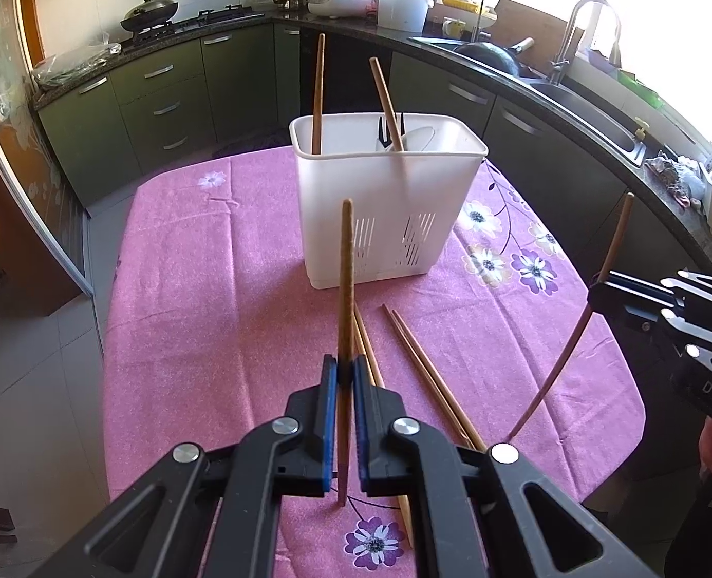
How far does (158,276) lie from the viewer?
12.14 inches

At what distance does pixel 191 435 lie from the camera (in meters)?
0.223

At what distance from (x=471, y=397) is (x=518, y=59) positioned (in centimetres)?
127.2

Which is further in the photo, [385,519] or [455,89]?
[455,89]

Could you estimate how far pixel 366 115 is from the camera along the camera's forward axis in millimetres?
226

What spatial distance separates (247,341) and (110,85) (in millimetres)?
1556

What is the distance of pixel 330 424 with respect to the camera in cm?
8.4

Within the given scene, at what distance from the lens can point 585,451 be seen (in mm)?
234

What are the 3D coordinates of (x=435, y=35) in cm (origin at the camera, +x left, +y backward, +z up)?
(-34.1, -95.4, 103.7)

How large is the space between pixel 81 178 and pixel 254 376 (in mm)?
1720

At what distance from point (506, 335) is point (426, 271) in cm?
11.3

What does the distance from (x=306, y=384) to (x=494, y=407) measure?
17.5 cm

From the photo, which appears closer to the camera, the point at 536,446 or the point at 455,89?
the point at 536,446

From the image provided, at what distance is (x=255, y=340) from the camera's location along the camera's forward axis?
0.280m

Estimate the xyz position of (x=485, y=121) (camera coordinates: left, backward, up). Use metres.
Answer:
(-0.361, -0.730, 0.459)

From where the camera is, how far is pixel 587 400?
268 millimetres

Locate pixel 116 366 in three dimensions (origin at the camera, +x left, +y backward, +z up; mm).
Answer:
(238, -243, -79)

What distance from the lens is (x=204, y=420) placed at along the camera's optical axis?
232 millimetres

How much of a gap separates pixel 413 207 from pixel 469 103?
2.382ft

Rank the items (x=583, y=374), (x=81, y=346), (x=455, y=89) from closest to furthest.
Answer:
(x=583, y=374) < (x=455, y=89) < (x=81, y=346)

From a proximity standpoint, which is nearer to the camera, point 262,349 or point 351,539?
point 351,539

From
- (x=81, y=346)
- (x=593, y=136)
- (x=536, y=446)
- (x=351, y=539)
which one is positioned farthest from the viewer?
(x=81, y=346)

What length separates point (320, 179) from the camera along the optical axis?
0.199m
